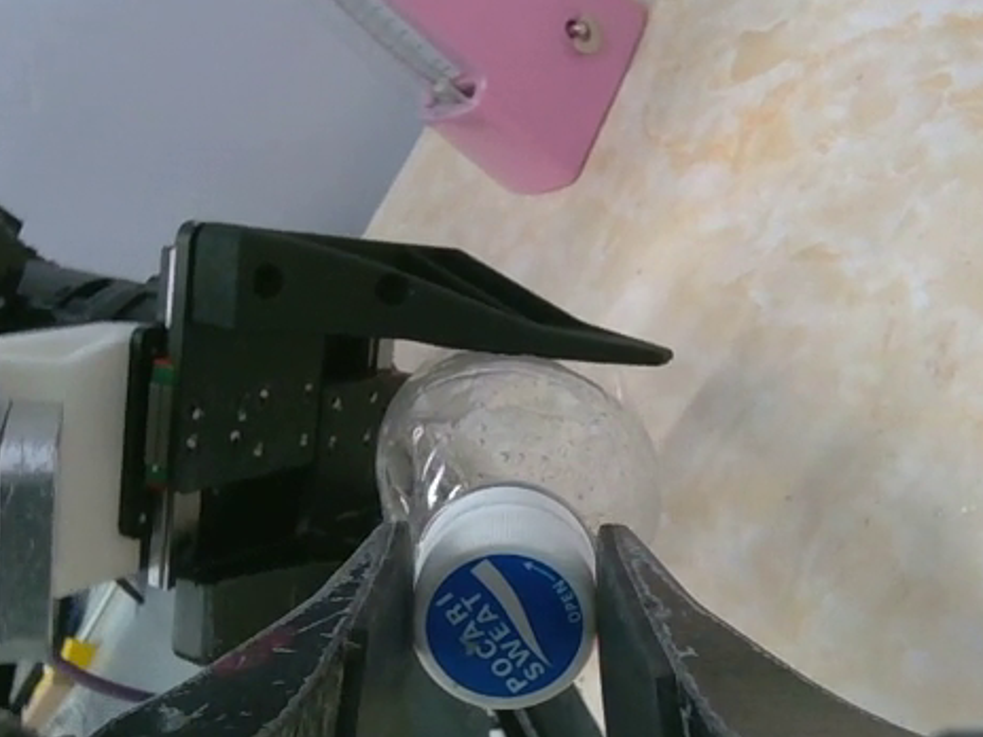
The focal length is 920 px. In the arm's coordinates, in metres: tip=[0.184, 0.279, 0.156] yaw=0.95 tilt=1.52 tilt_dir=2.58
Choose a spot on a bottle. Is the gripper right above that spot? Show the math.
Bottle: at (481, 458)
Going straight down, the gripper lands at: (965, 726)
Offset right in the image ~ -0.023 m
Offset up in the image ~ 0.032 m
Image right, in the arm's axes = (cos(yaw), sin(yaw)) = (cos(0.95), sin(0.95)) = (0.582, 0.813)
Image up, in the arm's axes = (-sin(yaw), cos(yaw)) = (-0.813, 0.582)
Move = offset right * image right + offset up * image up = -0.023 * (0.582, 0.813) + 0.032 * (-0.813, 0.582) = (-0.039, 0.000) m
Goal = tip + move = (0.184, 0.279) + (-0.039, 0.000) = (0.145, 0.279) m
Length of the move = sqrt((-0.039)**2 + 0.000**2) = 0.039 m
Lined up (within 0.02 m)? 0.039 >= 0.02, so no
